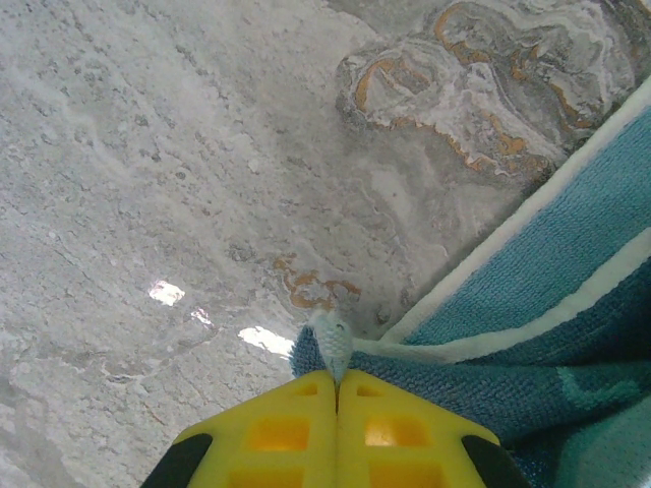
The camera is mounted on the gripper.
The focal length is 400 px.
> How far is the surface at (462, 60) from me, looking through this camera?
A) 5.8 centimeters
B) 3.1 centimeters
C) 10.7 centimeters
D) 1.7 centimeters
C
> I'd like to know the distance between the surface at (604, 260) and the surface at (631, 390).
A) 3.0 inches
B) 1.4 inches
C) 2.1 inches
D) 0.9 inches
B
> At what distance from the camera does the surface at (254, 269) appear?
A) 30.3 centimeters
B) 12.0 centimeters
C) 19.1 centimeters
B
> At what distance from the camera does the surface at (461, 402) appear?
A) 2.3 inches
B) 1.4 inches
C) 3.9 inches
C
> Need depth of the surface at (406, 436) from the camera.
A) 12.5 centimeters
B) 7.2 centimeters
B
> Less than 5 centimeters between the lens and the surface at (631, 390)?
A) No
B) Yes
A
